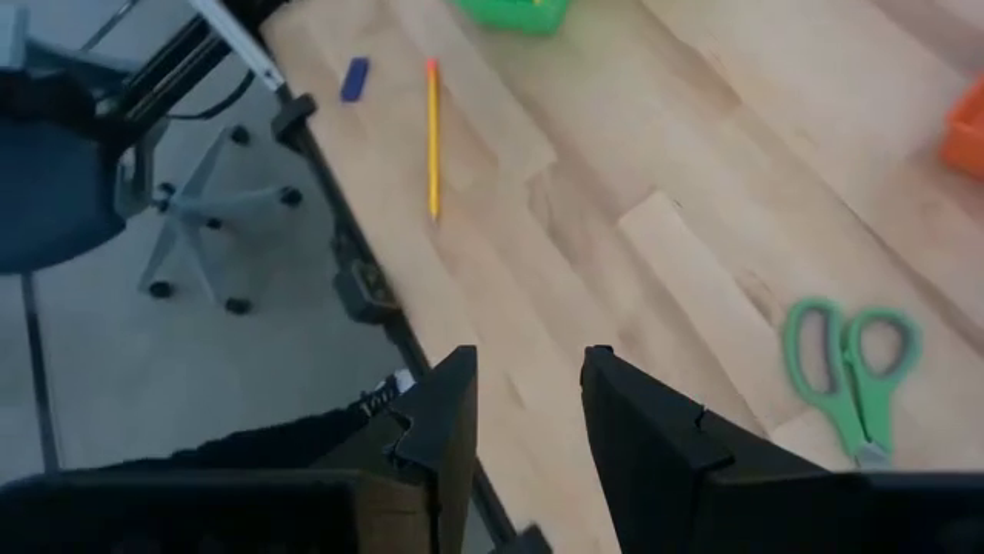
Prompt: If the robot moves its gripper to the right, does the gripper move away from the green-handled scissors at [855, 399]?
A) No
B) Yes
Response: A

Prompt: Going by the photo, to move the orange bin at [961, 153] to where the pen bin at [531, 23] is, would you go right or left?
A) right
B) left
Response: B

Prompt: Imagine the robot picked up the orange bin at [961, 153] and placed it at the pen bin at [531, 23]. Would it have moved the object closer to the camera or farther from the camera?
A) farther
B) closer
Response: A

